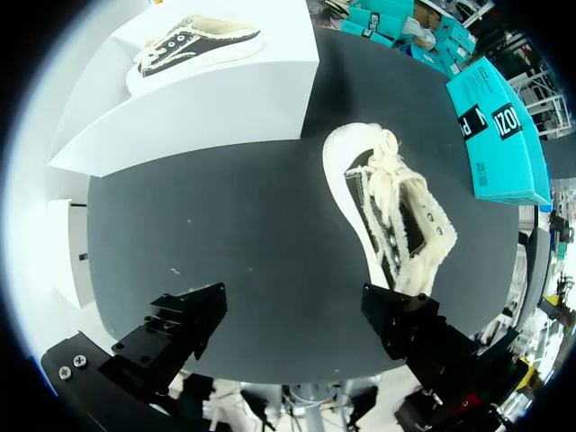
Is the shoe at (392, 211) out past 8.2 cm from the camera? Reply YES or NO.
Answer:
YES
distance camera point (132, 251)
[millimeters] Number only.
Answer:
210
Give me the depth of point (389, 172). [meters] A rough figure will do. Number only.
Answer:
0.16
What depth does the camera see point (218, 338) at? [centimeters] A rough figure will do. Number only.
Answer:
23
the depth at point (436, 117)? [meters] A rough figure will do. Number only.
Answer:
0.26
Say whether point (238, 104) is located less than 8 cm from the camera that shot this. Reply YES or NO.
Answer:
NO
